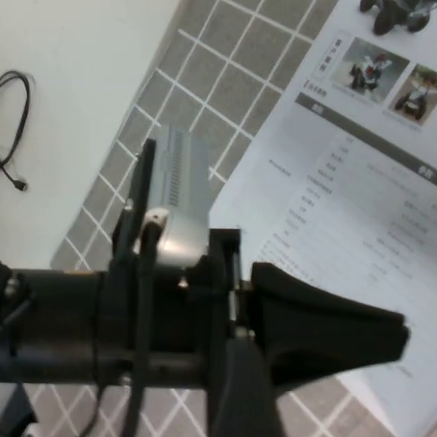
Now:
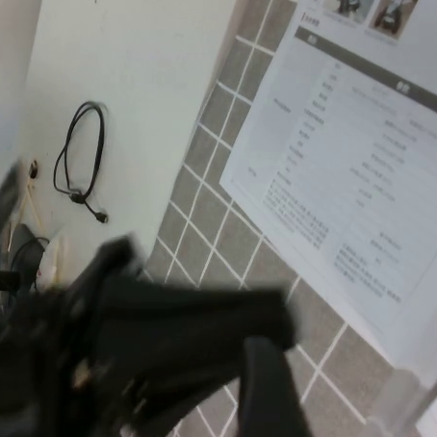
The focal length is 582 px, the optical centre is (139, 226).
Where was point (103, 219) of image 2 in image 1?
[22, 187]
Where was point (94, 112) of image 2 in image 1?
[20, 81]
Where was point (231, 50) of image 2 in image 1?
[173, 41]
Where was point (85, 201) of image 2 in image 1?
[2, 168]
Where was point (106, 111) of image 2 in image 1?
[33, 82]
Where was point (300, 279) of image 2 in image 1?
hidden
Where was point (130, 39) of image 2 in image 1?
[66, 17]
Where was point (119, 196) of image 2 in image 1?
[43, 166]
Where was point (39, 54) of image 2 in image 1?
out of view
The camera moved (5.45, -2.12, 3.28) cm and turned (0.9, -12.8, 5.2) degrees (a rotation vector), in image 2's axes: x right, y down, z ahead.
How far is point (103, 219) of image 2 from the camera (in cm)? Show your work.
In image 1: (22, 187)
Lens distortion: small
Corrected for the turn = (22, 187) rotated by (-0.9, 12.8, -5.2) degrees = (151, 202)
Parallax in x = 151 − 103 = 48 px
Pixels from centre = 151 − 139 = 12 px
Depth = (focal length × move right − pixels from centre × move ahead) / parallax = (582 × 5.45 − 12 × 3.28) / 48 = (3171.9 − 39.36) / 48 = 3132.54 / 48 = 65.3 cm
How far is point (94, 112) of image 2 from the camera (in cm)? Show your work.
In image 1: (20, 81)
Lens distortion: small
Corrected for the turn = (20, 81) rotated by (-0.9, 12.8, -5.2) degrees = (140, 99)
Parallax in x = 140 − 94 = 46 px
Pixels from centre = 140 − 139 = 1 px
Depth = (focal length × move right − pixels from centre × move ahead) / parallax = (582 × 5.45 − 1 × 3.28) / 46 = (3171.9 − 3.28) / 46 = 3168.62 / 46 = 68.9 cm
